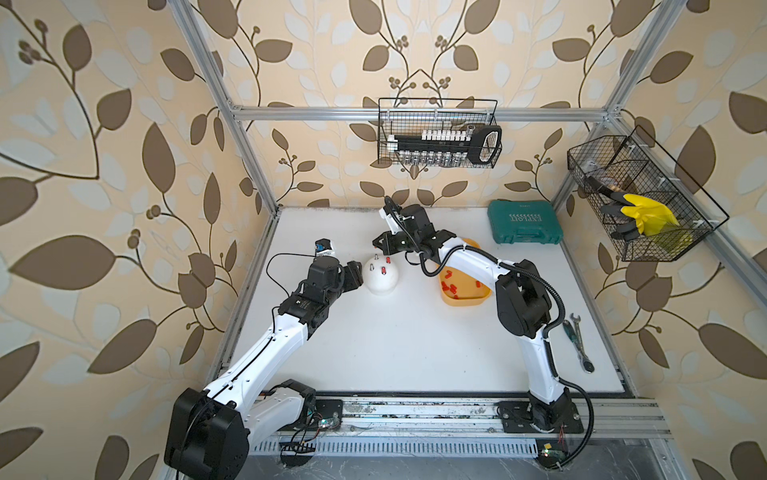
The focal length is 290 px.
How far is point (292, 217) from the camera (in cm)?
121.8
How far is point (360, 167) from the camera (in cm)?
110.5
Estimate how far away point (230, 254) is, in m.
0.964
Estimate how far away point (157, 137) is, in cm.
68.7
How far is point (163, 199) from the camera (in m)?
0.698
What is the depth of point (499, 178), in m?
1.150
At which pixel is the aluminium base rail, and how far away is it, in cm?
(366, 427), 73.7 cm
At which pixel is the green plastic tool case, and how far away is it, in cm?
(512, 221), 112.5 cm
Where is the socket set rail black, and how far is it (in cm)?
(481, 145), 85.6 cm
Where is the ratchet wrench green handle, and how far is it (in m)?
(572, 329), 0.893 m
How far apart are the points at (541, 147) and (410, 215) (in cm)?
62.9
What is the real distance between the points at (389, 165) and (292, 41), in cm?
47.9
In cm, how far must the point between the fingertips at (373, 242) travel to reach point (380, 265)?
7.9
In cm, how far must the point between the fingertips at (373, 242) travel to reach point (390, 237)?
10.7
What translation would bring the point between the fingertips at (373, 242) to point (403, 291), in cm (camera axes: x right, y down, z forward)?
9.6, 16.5, 6.2
